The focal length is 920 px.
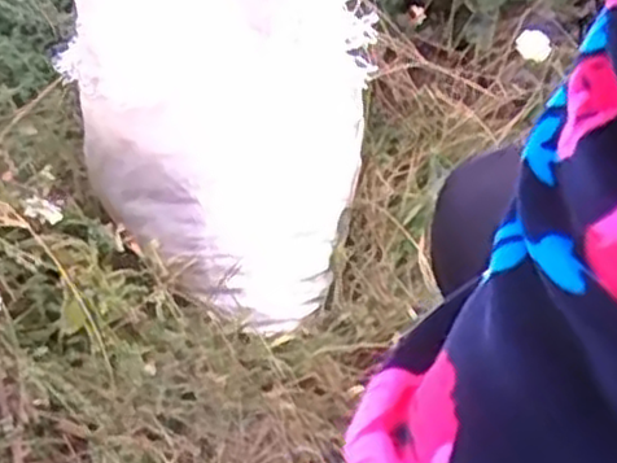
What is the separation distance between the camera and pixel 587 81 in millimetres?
208

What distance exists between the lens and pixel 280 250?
3.048 feet

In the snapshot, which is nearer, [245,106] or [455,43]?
[245,106]

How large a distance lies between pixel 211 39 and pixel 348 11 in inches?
5.84

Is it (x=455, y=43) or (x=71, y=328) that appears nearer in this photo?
(x=71, y=328)

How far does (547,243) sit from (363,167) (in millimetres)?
763

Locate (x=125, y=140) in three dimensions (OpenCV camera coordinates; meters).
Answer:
(-0.173, -0.085, 0.853)

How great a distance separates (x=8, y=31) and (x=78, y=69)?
0.651 meters

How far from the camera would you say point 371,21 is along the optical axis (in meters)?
0.917

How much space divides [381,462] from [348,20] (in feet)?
2.393

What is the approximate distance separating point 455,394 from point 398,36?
74.3 centimetres

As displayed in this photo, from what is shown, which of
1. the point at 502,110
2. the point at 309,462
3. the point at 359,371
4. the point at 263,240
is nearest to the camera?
the point at 309,462

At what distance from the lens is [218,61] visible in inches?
33.15

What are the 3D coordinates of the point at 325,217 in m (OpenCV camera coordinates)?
(0.018, -0.015, 0.954)

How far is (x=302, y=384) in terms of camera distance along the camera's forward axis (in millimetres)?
780

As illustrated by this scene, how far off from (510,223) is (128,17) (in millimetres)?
629

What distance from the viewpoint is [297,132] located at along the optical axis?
0.918 metres

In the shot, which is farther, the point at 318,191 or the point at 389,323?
the point at 318,191

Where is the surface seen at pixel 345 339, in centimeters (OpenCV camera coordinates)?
(3.3, 9.7, 84.2)

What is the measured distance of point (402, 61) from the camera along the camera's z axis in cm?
93.0

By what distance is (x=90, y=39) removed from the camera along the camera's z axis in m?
0.815

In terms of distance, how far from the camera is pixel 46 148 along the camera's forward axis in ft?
3.507

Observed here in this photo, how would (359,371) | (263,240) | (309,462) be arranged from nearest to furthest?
(309,462) → (359,371) → (263,240)
